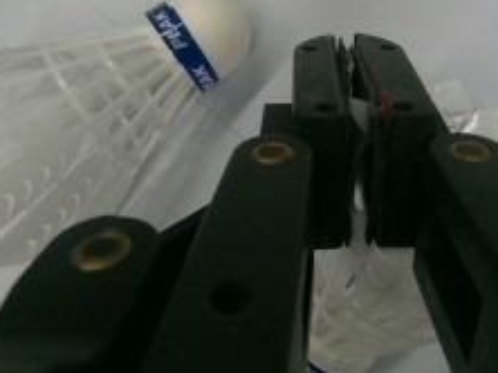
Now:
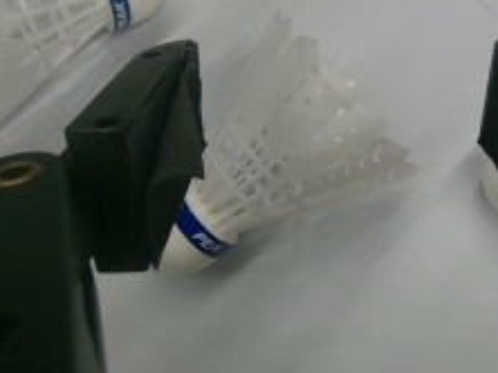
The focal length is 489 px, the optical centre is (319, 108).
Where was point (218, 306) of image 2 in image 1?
out of view
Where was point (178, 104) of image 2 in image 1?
on the gripper
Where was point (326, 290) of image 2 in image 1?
out of view
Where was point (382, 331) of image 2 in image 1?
out of view
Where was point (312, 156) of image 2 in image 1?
hidden
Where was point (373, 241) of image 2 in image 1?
out of view
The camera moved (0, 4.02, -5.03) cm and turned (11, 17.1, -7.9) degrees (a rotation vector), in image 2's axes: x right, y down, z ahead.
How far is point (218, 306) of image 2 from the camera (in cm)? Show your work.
In image 1: out of view, so can't triangulate
Depth by eye ≈ 15.4 cm
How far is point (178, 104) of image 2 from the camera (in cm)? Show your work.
In image 1: it moves with the camera, so can't triangulate
Depth by eye ≈ 9.5 cm
